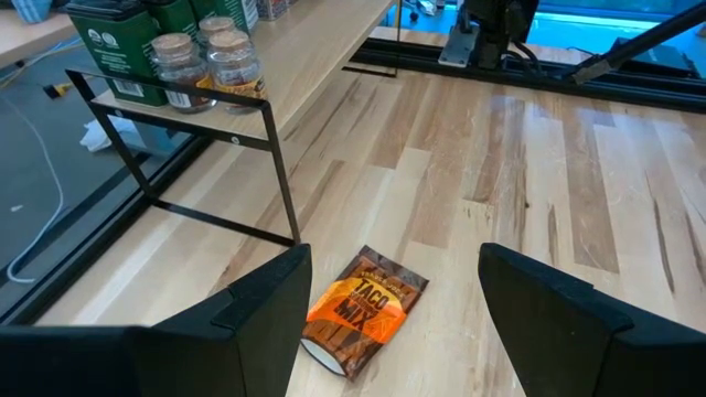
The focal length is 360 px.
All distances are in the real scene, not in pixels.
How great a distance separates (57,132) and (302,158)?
2.052m

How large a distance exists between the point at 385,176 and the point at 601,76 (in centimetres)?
46.7

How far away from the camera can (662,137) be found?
0.531m

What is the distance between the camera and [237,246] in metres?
0.403

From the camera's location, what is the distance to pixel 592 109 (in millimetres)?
584

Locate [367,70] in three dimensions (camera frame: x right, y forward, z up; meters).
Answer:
(0.023, 0.687, 0.255)

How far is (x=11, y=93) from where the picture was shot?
2.140 m

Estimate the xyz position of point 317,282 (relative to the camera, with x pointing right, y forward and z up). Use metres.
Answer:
(-0.040, 0.369, -0.084)

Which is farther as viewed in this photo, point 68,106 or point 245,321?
point 68,106

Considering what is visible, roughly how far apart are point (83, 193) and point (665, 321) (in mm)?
1953

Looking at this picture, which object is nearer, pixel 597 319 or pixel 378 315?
pixel 597 319

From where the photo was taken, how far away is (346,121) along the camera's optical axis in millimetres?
569

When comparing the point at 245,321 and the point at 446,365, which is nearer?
the point at 245,321

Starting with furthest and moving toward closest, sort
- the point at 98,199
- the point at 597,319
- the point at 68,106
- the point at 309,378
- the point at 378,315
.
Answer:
the point at 68,106 → the point at 98,199 → the point at 378,315 → the point at 309,378 → the point at 597,319

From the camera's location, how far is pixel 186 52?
288mm

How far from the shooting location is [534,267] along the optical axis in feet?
0.278

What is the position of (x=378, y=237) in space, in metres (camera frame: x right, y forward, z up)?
(0.026, 0.409, -0.041)

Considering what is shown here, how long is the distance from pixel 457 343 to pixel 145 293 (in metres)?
0.313

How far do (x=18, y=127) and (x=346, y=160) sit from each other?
2316mm

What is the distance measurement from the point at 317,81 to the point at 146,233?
0.269m

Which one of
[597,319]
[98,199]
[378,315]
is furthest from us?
[98,199]

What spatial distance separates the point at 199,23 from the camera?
31.2cm

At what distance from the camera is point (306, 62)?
1.254ft
